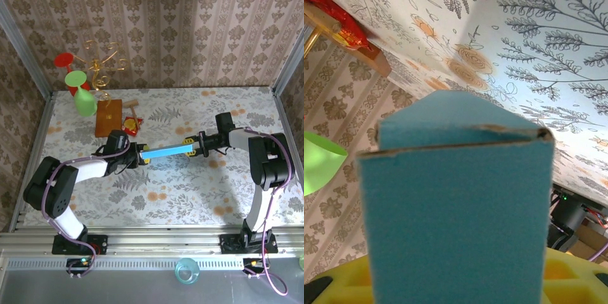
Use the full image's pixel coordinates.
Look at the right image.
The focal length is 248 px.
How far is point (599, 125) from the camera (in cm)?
13.7
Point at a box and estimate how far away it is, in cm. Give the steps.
Position in the image: (455, 210)
Edges: (362, 197), (549, 197)
Apparent size = 549 - 362 = 187 px
True size ≈ 3.6 cm
Depth = focal length × true size / apparent size = 248 × 3.6 / 187 = 4.8 cm
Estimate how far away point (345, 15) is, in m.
0.24
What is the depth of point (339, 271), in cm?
6.6
